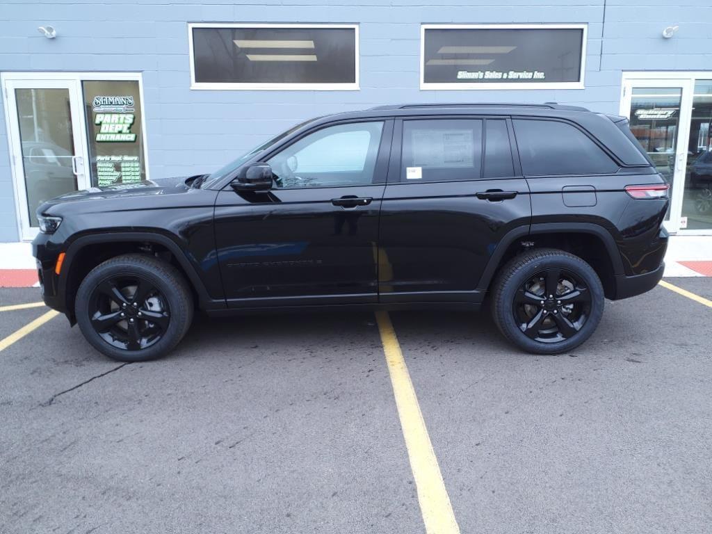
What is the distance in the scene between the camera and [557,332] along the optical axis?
4.42 meters

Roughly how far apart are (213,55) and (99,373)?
545 centimetres

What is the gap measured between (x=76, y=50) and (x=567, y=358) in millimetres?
7539

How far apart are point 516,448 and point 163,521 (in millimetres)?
1804

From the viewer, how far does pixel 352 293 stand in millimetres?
4309

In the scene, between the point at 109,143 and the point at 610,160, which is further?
the point at 109,143

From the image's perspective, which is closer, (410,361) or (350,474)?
(350,474)

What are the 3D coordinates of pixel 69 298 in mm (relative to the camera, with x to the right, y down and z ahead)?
(-2116, 233, 4242)

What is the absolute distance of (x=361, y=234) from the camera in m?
4.17

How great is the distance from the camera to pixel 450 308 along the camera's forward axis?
4406 mm

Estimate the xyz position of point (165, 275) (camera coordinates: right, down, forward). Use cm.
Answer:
(-138, 6, 415)

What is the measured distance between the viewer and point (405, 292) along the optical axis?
4.32 meters

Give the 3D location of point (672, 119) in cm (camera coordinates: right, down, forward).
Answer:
(476, -222, 864)

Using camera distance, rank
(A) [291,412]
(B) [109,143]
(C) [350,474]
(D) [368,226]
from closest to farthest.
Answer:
(C) [350,474]
(A) [291,412]
(D) [368,226]
(B) [109,143]

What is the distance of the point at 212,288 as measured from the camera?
421cm

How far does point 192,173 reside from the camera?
27.1 feet

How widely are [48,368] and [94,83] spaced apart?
17.7ft

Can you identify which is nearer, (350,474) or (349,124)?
(350,474)

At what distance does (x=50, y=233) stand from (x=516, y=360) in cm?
354

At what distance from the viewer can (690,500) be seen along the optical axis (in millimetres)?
2629

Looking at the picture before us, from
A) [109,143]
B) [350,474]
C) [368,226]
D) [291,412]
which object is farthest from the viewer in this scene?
[109,143]

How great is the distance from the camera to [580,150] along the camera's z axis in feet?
14.1

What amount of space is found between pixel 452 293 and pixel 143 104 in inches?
232
